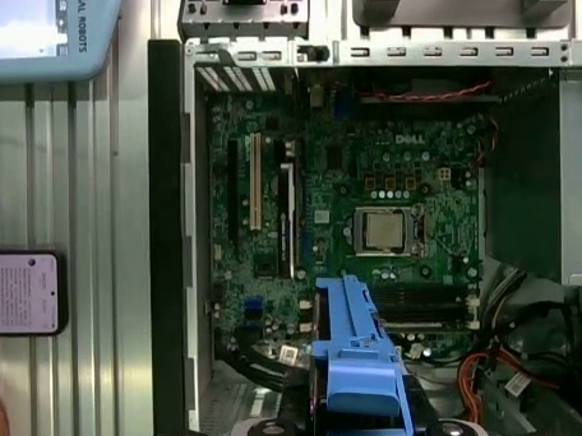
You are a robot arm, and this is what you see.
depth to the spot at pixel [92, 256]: 48.8 cm
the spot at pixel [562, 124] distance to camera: 30.8 cm
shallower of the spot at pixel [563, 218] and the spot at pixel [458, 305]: the spot at pixel [563, 218]
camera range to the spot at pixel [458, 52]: 29.4 cm
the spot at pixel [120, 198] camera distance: 48.4 cm
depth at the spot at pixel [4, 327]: 48.2 cm
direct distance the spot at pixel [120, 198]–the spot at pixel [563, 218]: 37.6 cm
